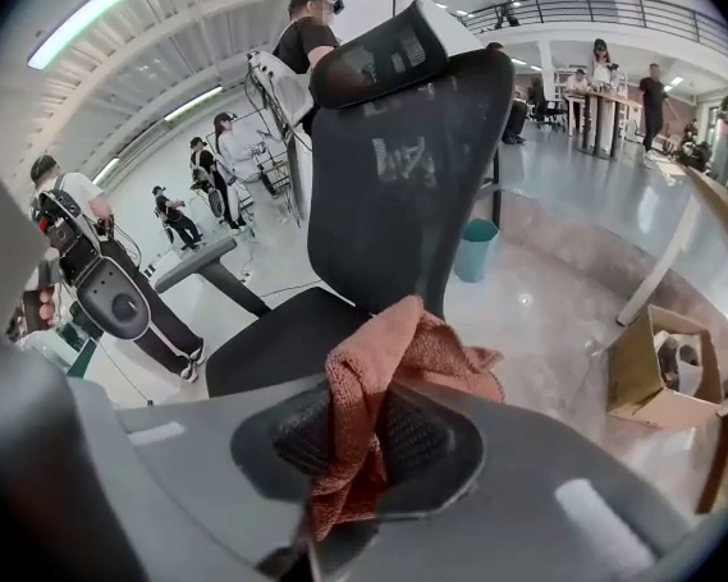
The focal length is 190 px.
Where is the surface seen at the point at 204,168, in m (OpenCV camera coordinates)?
(-2.525, -1.888, 2.196)

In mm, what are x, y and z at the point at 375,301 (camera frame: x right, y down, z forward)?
(28, 25, 476)

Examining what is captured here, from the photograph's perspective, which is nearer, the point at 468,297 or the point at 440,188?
the point at 440,188

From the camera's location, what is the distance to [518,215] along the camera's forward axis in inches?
39.38

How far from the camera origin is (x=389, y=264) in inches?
15.95

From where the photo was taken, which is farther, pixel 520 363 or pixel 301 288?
pixel 301 288

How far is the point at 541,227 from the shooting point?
908 millimetres

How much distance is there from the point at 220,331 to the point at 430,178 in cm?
174.4

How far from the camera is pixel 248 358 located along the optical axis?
485 mm

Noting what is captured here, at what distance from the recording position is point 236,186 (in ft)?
6.478

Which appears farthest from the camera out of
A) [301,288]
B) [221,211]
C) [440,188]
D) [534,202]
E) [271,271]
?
[221,211]

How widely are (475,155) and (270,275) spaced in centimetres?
176.5

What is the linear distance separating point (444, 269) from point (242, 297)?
0.562 meters

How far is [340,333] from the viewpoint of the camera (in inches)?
20.62

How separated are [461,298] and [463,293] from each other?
37mm

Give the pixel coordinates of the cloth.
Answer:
(406, 344)

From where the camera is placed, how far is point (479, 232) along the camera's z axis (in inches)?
34.80

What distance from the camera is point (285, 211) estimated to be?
9.114 feet
